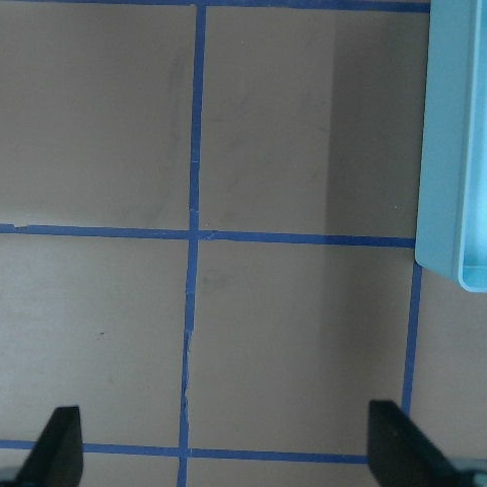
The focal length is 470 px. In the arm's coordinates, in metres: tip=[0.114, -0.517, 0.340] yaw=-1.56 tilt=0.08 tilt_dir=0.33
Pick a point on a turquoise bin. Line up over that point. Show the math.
Turquoise bin: at (463, 222)
Spot straight below the gripper: (207, 290)
Error right in the picture ≈ 0.217 m
Error up in the picture ≈ 0.069 m
Picture right, in the arm's axes = (cos(yaw), sin(yaw)) = (cos(-1.56), sin(-1.56)) = (0.011, -1.000)
Picture up, in the arm's axes = (-sin(yaw), cos(yaw)) = (1.000, 0.011)
Move = error right * picture right + error up * picture up = 0.217 * (0.011, -1.000) + 0.069 * (1.000, 0.011) = (0.071, -0.216) m
Goal = tip + move = (0.114, -0.517) + (0.071, -0.216) = (0.185, -0.733) m
Distance to move = sqrt(0.071^2 + (-0.216)^2) = 0.227 m
Already lined up (within 0.02 m)? 0.227 >= 0.02, so no
